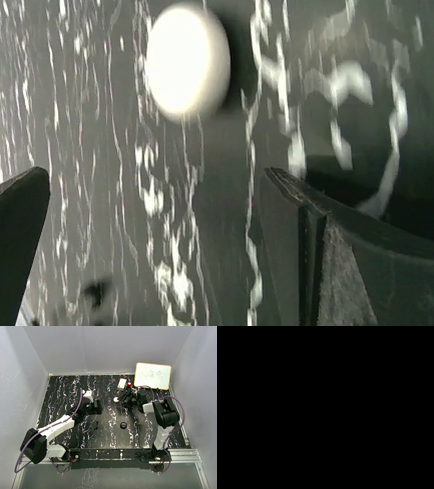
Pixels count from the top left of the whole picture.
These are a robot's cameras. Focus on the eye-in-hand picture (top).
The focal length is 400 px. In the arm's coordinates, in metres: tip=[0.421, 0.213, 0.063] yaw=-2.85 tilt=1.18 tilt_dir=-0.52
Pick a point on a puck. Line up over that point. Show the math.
Puck: pixel (190, 72)
Spot straight below the gripper: (241, 161)
Offset right in the image ≈ -0.014 m
Offset up in the image ≈ 0.038 m
Image right, in the arm's axes = (cos(yaw), sin(yaw)) = (cos(-2.85), sin(-2.85)) = (-0.958, -0.287)
Image up, in the arm's axes = (-sin(yaw), cos(yaw)) = (0.287, -0.958)
Move = offset right × image right + offset up × image up = -0.014 × (-0.958, -0.287) + 0.038 × (0.287, -0.958) = (0.024, -0.032) m
Target = tip + move = (0.421, 0.213) + (0.024, -0.032) = (0.445, 0.181) m
Distance to move = √(0.024² + (-0.032)²) = 0.040 m
Lined up to begin with (within 0.02 m)? 0.040 ≥ 0.02, so no
